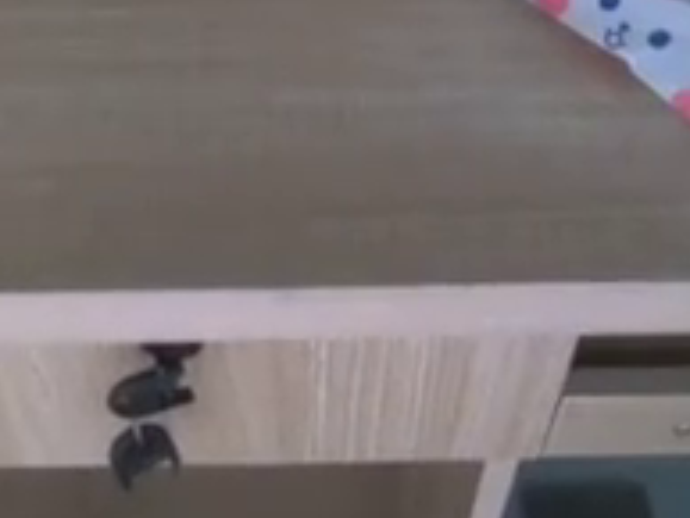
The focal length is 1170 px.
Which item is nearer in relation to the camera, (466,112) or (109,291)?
(109,291)

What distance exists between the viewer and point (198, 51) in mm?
436

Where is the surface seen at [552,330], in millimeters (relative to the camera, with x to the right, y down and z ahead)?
(67, 24, 396)

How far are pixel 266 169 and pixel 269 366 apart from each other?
2.92 inches

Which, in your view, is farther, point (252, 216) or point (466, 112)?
point (466, 112)

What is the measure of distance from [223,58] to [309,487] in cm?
56.6

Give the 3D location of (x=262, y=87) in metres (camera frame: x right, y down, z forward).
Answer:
(-0.029, -0.061, 0.428)

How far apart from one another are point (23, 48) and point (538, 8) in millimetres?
192

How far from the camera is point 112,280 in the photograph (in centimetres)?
37.3

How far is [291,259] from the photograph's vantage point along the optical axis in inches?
15.03

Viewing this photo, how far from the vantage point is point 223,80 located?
1.404ft

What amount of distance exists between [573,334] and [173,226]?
15.1 cm

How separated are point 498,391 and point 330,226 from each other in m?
0.110

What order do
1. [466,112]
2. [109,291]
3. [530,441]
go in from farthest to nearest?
[530,441] > [466,112] > [109,291]

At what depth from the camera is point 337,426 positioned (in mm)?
471

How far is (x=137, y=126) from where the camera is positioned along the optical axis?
1.354 feet

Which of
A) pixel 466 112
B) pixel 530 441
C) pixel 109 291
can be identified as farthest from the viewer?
pixel 530 441

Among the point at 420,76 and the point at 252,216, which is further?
the point at 420,76

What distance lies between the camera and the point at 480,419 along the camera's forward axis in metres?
0.476

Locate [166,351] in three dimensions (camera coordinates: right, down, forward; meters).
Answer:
(-0.062, 0.032, 0.411)

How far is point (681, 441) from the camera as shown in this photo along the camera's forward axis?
0.507m

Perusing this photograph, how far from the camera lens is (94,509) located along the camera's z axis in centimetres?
91.6
